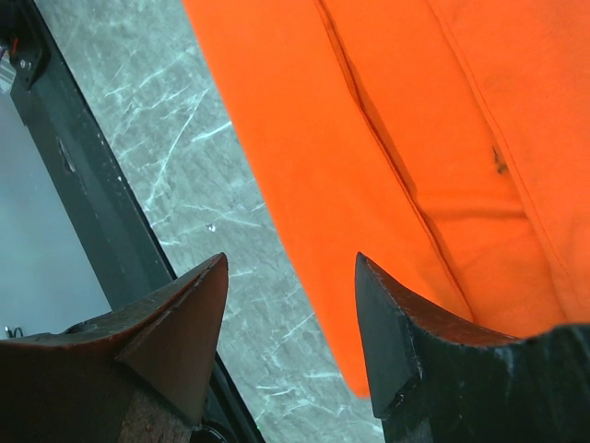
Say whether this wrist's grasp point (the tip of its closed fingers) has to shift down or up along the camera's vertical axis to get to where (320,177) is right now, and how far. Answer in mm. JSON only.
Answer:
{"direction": "up", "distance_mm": 48}

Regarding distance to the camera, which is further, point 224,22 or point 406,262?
point 224,22

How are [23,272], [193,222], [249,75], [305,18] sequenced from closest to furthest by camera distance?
[305,18], [249,75], [193,222], [23,272]

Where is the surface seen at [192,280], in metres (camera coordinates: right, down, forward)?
(-0.034, 0.019, 0.113)

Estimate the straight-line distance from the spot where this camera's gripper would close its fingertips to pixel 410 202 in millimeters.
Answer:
107

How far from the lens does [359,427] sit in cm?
26.3

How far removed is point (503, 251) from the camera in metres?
0.198

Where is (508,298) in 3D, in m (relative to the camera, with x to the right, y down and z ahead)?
(0.116, 0.044, 0.203)

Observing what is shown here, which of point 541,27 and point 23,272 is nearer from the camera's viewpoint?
point 541,27

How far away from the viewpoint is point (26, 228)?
0.527 meters

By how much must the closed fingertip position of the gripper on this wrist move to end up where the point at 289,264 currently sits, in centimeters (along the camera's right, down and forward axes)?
(-0.5, 1.7, 13.7)

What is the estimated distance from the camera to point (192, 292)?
10.4 centimetres

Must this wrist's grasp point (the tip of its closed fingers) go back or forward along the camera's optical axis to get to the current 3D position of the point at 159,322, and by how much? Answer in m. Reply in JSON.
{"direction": "back", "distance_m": 0.068}

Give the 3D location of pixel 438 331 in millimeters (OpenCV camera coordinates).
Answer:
(27, 22, 72)

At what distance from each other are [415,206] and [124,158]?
0.318 meters

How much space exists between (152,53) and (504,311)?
0.372m

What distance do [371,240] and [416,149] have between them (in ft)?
0.211

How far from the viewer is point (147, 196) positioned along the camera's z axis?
0.375 metres

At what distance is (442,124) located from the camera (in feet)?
0.680

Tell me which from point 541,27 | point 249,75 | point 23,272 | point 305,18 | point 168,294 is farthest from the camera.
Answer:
point 23,272

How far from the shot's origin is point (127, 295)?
402 mm

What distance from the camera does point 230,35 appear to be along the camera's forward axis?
295 mm

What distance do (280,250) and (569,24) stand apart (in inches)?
8.73

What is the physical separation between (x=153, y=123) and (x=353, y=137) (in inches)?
8.77

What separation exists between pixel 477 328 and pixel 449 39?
0.184 meters

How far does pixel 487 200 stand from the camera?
0.196 metres

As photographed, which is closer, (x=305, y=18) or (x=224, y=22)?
(x=305, y=18)
